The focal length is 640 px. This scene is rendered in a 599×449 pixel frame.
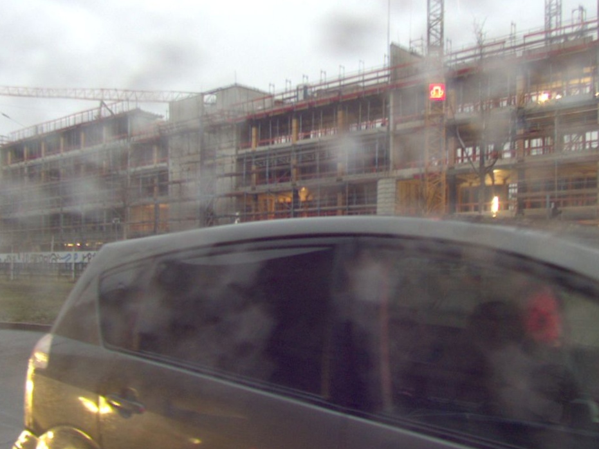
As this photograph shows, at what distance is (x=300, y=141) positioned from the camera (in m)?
60.5

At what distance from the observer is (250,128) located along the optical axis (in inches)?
2626

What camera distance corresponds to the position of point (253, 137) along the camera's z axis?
64.5 meters

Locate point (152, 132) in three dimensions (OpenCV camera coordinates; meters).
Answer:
(-17.46, -10.59, 75.93)

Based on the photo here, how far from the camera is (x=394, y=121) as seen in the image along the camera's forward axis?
176ft

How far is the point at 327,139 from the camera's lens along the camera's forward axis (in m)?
58.2

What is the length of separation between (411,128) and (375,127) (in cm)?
573

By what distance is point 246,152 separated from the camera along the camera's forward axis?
2557 inches

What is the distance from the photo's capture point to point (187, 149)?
71183 millimetres

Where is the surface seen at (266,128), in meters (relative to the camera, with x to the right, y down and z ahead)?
(-3.44, -9.66, 66.70)

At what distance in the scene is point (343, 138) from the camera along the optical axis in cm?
5705

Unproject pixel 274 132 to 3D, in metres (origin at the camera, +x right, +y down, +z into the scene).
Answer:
(-2.73, -9.68, 69.54)

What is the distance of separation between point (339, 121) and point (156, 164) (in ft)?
88.0

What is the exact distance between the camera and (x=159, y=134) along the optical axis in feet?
236
